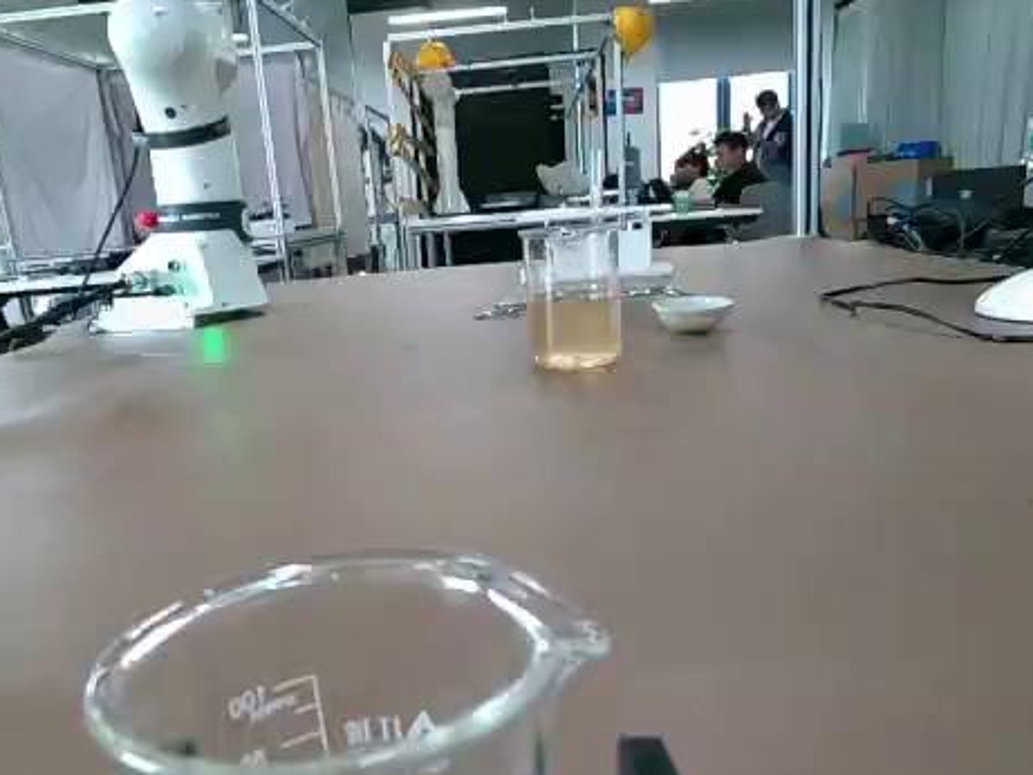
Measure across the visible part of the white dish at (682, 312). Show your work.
Actual size ≈ 5.7 cm
Edge pixels: (657, 314), (727, 314)
Size in pixels = 727 − 657 = 70 px
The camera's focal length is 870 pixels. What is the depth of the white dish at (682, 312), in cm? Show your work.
Depth = focal length × actual size / size in pixels = 870 × 5.7 / 70 = 70.8 cm
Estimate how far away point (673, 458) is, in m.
0.413
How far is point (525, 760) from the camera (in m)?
0.115
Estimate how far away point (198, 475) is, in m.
0.449
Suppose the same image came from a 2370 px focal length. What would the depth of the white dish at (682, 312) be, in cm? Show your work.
Depth = focal length × actual size / size in pixels = 2370 × 5.7 / 70 = 193.0 cm
